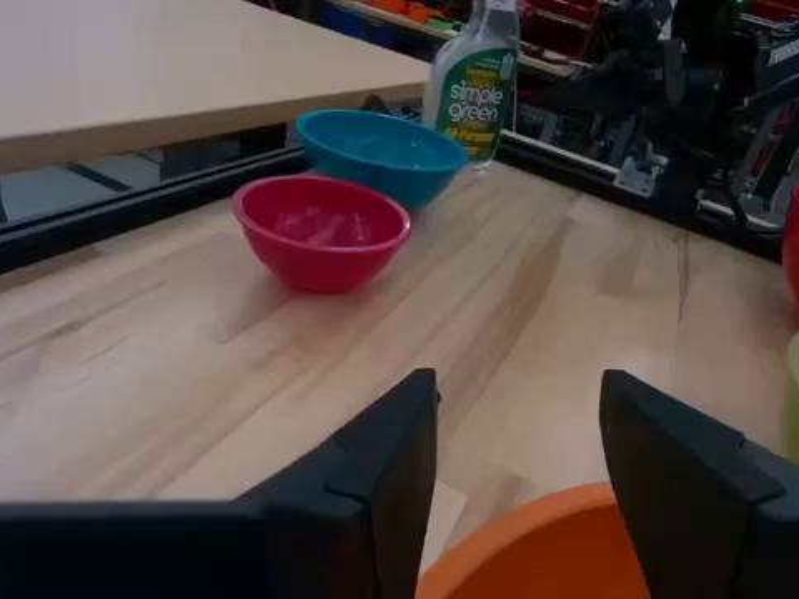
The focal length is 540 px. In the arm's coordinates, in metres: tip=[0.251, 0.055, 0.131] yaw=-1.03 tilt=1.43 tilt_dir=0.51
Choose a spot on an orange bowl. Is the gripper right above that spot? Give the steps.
Orange bowl: pixel (550, 551)
Spot straight below the gripper: (471, 560)
Gap right in the picture ≈ 0.025 m
Gap up in the picture ≈ 0.014 m
Picture right, in the arm's axes = (cos(yaw), sin(yaw)) = (cos(-1.03), sin(-1.03)) = (0.515, -0.857)
Picture up, in the arm's axes = (-sin(yaw), cos(yaw)) = (0.857, 0.515)
Move = gap right × picture right + gap up × picture up = 0.025 × (0.515, -0.857) + 0.014 × (0.857, 0.515) = (0.025, -0.014) m
New position = tip + move = (0.251, 0.055) + (0.025, -0.014) = (0.276, 0.041) m
Distance to move = √(0.025² + (-0.014)²) = 0.029 m
Lined up (within 0.02 m)? 0.029 ≥ 0.02, so no
